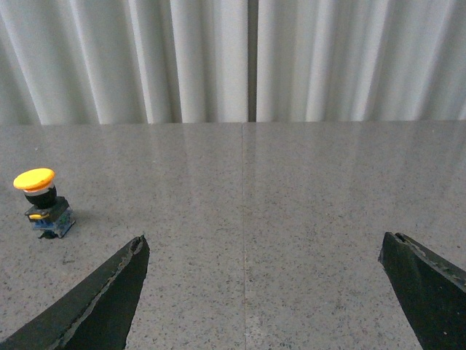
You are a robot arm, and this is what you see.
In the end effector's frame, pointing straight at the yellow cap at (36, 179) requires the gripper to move down.
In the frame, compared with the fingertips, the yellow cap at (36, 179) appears higher.
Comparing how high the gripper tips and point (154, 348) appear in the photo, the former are higher.
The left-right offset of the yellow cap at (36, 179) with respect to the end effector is 21.6 centimeters left.
